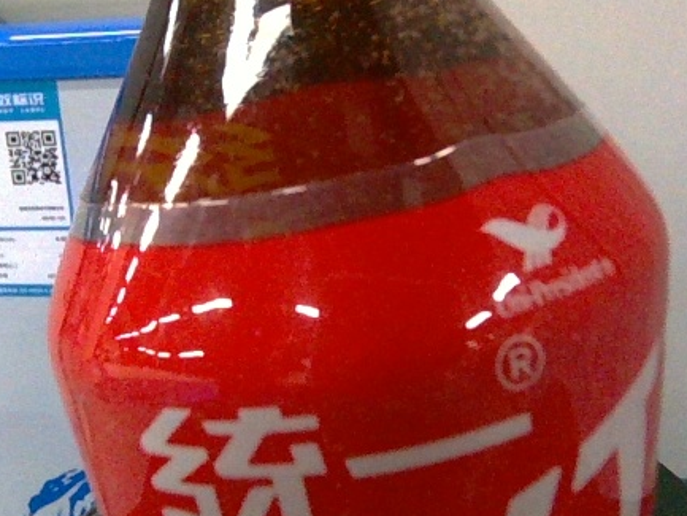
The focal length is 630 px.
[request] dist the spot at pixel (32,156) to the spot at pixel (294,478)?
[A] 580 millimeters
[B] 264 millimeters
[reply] B
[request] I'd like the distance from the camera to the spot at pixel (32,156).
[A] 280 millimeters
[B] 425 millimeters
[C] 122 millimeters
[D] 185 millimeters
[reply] A
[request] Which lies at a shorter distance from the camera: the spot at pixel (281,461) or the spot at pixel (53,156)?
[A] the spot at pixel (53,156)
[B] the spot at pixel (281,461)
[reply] B
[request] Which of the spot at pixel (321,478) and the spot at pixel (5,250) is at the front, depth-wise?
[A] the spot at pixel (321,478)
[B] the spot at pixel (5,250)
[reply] A
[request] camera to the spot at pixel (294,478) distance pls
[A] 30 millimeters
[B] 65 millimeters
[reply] B
